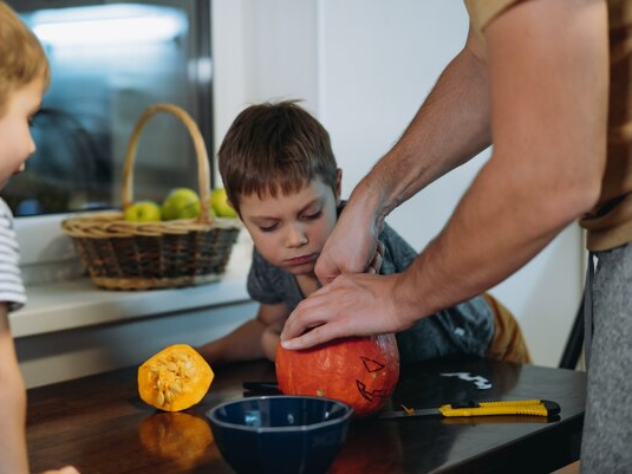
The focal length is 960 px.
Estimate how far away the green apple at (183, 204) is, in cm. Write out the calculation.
Opposite edges: (161, 205), (201, 205)
Physical size parallel to the image plane: about 8.6 cm
Size in the image = 201 - 161 = 40 px
Depth = focal length * physical size / size in the image = 960 * 8.6 / 40 = 206.4 cm
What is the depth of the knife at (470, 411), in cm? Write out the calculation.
Opposite edges: (383, 413), (559, 414)
Physical size parallel to the image plane: about 23.0 cm
Size in the image = sqrt((559 - 383)^2 + (414 - 413)^2) = 176 px
Depth = focal length * physical size / size in the image = 960 * 23.0 / 176 = 125.5 cm
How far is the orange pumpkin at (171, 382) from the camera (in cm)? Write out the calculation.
Opposite edges: (136, 378), (214, 377)
Physical size parallel to the image plane: about 11.0 cm
Size in the image = sqrt((214 - 136)^2 + (378 - 377)^2) = 78 px
Depth = focal length * physical size / size in the image = 960 * 11.0 / 78 = 135.4 cm
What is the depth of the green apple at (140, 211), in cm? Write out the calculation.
Opposite edges: (123, 212), (161, 212)
Physical size parallel to the image plane: about 7.9 cm
Size in the image = 161 - 123 = 38 px
Depth = focal length * physical size / size in the image = 960 * 7.9 / 38 = 199.6 cm
